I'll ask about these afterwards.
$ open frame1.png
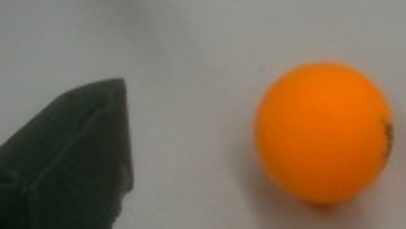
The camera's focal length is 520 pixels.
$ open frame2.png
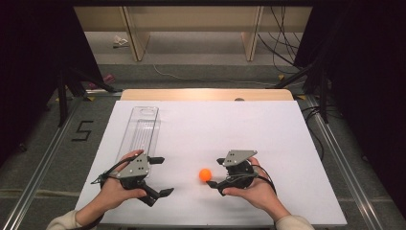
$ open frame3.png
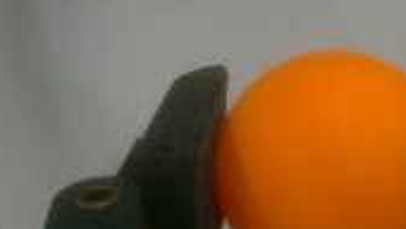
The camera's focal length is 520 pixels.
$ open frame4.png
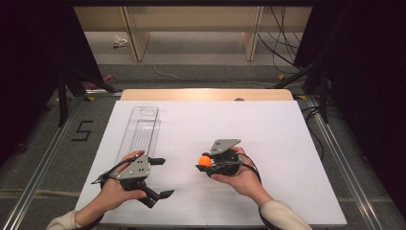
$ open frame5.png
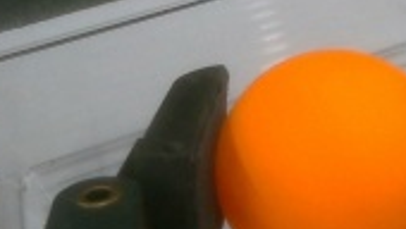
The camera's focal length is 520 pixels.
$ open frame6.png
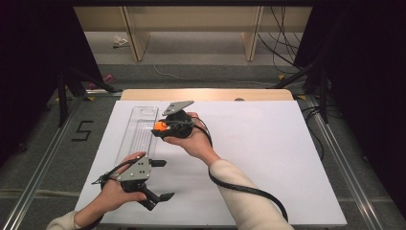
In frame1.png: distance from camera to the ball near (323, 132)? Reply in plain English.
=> The camera is 0.135 metres from the ball near (323, 132).
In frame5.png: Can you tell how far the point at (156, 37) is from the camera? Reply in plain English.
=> 0.235 metres from the camera.
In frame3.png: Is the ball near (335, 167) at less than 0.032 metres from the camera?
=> No
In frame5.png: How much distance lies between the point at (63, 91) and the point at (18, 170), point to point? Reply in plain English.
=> It comes to 0.050 metres.
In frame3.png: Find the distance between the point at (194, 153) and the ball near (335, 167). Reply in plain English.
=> Roughly 0.019 metres.
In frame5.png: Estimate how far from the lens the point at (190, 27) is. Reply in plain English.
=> It's roughly 0.236 metres from the lens.
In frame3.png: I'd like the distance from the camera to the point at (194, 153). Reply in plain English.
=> I'd estimate 0.071 metres.
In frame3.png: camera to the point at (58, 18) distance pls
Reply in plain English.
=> About 0.215 metres from the camera.
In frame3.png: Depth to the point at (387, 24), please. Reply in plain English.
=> About 0.194 metres from the camera.
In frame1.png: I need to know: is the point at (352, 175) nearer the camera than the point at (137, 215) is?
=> Yes
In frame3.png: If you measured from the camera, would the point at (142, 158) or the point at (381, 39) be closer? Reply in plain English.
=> That would be the point at (142, 158).
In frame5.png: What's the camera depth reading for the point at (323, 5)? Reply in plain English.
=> 0.250 metres from the camera.
